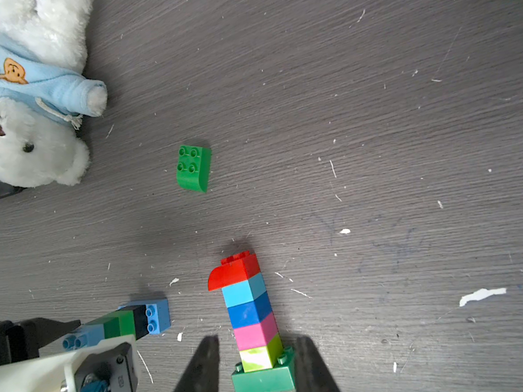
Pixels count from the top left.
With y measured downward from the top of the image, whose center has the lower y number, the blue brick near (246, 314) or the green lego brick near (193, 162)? the green lego brick
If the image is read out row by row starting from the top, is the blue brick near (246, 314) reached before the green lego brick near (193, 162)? no
